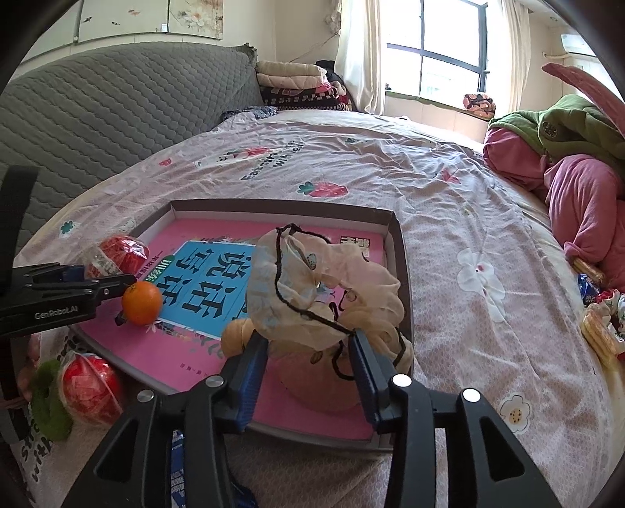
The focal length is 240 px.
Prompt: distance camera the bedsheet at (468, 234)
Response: 26.6 centimetres.

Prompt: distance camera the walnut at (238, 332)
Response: 13.4 centimetres.

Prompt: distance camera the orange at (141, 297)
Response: 15.6 centimetres.

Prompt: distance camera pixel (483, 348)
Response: 14.7 centimetres.

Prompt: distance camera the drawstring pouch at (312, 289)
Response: 12.2 centimetres.

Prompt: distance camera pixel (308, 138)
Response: 58.3 centimetres.

